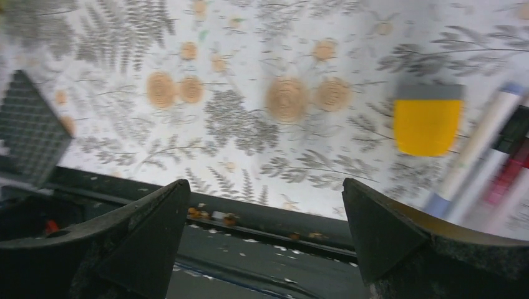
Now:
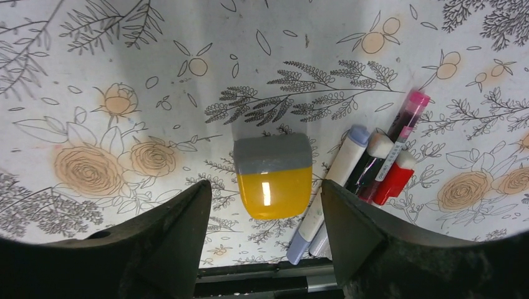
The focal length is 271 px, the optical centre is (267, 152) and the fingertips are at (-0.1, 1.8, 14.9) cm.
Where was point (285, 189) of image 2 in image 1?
[434, 120]
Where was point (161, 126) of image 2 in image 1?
[346, 70]
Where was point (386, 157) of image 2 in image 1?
out of view
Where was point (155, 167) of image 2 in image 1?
[329, 103]
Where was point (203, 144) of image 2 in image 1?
[370, 88]
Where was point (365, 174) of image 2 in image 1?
[517, 128]
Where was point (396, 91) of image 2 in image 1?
out of view
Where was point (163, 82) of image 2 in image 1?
[357, 38]
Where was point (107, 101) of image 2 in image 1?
[318, 49]
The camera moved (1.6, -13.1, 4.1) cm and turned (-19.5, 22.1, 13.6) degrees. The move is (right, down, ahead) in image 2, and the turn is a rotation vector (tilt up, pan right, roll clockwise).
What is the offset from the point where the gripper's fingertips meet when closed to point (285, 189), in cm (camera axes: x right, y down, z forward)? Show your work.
Match in image 1: (434, 120)
Lens distortion: small
With the camera's turn undone = (434, 120) rotated by (19.5, -22.1, -13.6) degrees = (301, 3)
Shift in y = 3 − 189 = -186 px
Pixels from centre = 3 − 152 = -149 px
Depth = (focal length × move down − pixels from centre × move ahead) ÷ shift = (271 × (-13.1) − (-149) × 4.1) ÷ (-186) = (-3550.1 − (-610.9)) ÷ (-186) = -2939.2 ÷ (-186) = 15.8 cm
Right of the camera = (x − centre x) × depth ÷ focal length = (285 − 267) × 15.8 ÷ 271 = 1.0 cm
Down from the camera = (y − centre y) × depth ÷ focal length = (189 − 152) × 15.8 ÷ 271 = 2.2 cm
Offset = (right, down, depth) − fingertips = (1.0, 2.2, 15.8) − (-0.1, 1.8, 14.9) = (1.1, 0.4, 0.9) cm
Is that point where the fingertips would close? yes
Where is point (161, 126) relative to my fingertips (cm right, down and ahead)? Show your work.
Match in image 1: (346, 70)
Lens distortion: small
With the camera's turn undone = (346, 70) rotated by (19.5, -22.1, -13.6) degrees = (206, -51)
Shift in y = -51 − 126 = -177 px
Pixels from centre = -51 − 152 = -203 px
Depth = (focal length × move down − pixels from centre × move ahead) ÷ shift = (271 × (-13.1) − (-203) × 4.1) ÷ (-177) = (-3550.1 − (-832.3)) ÷ (-177) = -2717.8 ÷ (-177) = 15.4 cm
Right of the camera = (x − centre x) × depth ÷ focal length = (161 − 267) × 15.4 ÷ 271 = -6.0 cm
Down from the camera = (y − centre y) × depth ÷ focal length = (126 − 152) × 15.4 ÷ 271 = -1.5 cm
Offset = (right, down, depth) − fingertips = (-6.0, -1.5, 15.4) − (-0.1, 1.8, 14.9) = (-5.9, -3.3, 0.5) cm
Is that point where the fingertips would close? no
